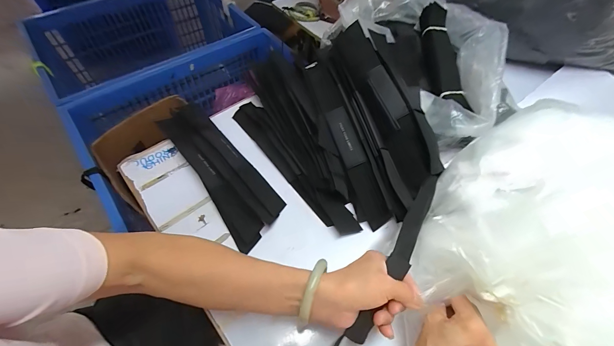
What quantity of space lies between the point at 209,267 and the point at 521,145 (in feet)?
1.283

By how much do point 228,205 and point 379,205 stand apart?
0.239 metres

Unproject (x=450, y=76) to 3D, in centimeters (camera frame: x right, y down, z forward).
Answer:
(29.8, -19.9, 57.2)

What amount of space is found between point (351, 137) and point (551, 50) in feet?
1.772

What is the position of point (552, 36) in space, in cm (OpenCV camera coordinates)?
(52.4, -29.2, 59.0)

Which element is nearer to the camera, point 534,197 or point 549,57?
point 534,197

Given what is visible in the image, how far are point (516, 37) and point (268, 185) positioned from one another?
647 mm

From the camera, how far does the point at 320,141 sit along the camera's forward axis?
1.470 ft

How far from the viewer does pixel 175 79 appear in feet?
3.503

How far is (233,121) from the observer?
0.541m

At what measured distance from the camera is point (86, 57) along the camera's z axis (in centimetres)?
132.0

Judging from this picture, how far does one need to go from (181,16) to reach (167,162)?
1270 mm

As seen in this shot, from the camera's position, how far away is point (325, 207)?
0.447 meters

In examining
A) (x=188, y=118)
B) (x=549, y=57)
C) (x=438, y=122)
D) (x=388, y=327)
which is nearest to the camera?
(x=388, y=327)

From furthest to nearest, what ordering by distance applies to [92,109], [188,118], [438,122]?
[92,109]
[188,118]
[438,122]

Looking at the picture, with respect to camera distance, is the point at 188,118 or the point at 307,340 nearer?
the point at 307,340

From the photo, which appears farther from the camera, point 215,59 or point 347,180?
point 215,59

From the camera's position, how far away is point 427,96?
525 millimetres

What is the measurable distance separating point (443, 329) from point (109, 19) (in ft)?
5.779

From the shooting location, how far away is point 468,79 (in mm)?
508

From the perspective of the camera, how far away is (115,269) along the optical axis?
10.45 inches

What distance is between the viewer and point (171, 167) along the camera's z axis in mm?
475

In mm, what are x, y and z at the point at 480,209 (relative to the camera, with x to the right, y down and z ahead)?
(213, 45, 339)
